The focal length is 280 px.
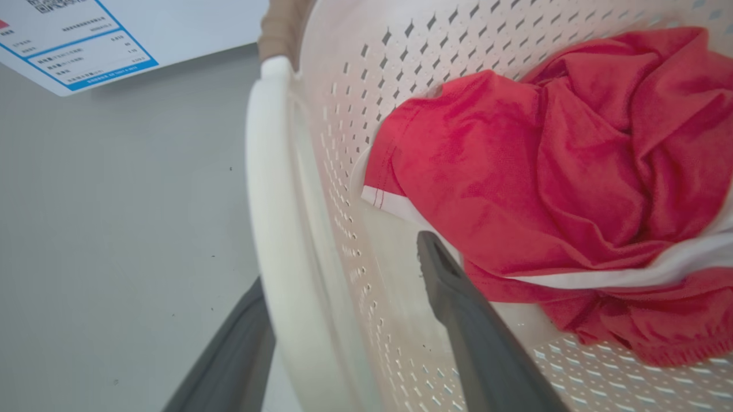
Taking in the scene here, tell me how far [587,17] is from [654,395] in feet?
0.731

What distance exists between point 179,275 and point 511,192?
262 millimetres

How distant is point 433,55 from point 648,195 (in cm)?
15.7

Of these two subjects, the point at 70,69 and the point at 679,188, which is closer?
the point at 679,188

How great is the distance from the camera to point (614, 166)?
6.82 inches

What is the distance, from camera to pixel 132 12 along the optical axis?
0.174 metres

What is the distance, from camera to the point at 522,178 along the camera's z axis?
203mm

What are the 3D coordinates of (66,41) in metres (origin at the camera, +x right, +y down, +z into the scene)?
(-0.191, -0.105, 0.172)

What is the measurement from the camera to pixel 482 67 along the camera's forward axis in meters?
0.198

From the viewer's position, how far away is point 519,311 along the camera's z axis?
0.198 metres

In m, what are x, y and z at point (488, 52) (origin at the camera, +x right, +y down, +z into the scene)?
(0.080, -0.101, 0.187)

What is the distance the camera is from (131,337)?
0.209 m

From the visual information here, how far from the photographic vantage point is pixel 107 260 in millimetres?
221

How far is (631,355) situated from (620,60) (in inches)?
7.28

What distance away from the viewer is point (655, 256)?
0.153 m

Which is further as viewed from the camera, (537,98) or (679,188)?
(537,98)

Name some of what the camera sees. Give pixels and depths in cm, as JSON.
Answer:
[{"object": "red-and-white garment", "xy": [547, 172], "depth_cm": 19.3}]
